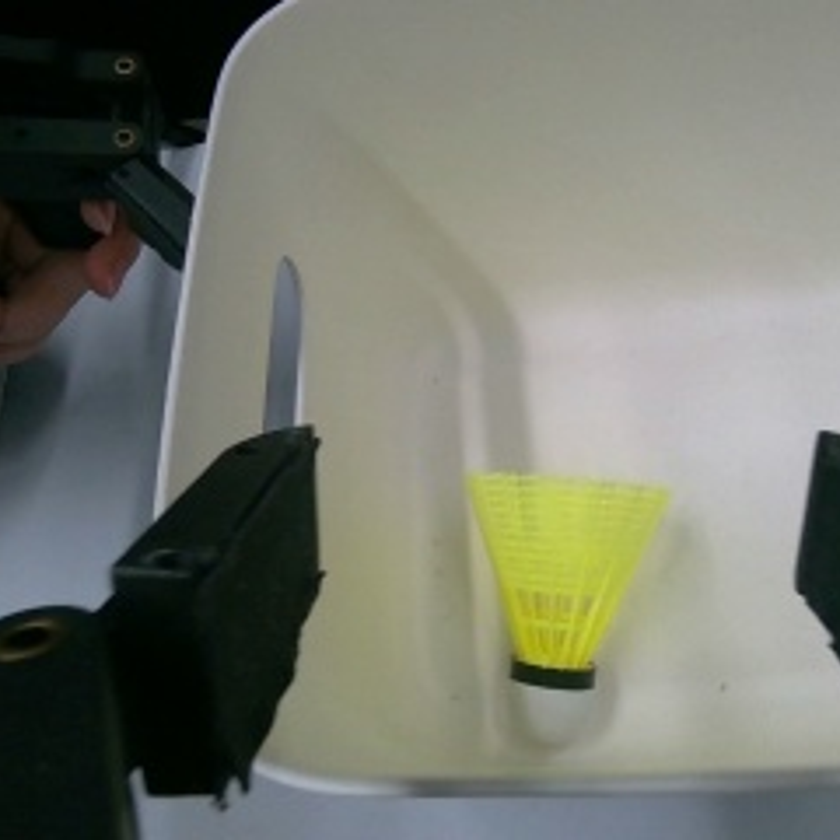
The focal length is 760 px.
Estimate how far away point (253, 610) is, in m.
0.080
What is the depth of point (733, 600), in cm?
25.4
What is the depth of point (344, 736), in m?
0.182
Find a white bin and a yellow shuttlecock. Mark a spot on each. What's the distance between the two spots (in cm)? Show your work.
White bin: at (341, 211), depth ≈ 22.7 cm
Yellow shuttlecock: at (561, 565), depth ≈ 22.4 cm
Gap across the image ≈ 12.4 cm
Depth gap = 22.7 − 22.4 = 0.3 cm
Straight-line distance = √(gap across the image² + depth gap²) = √(12.4² + 0.3²) = 12.4 cm
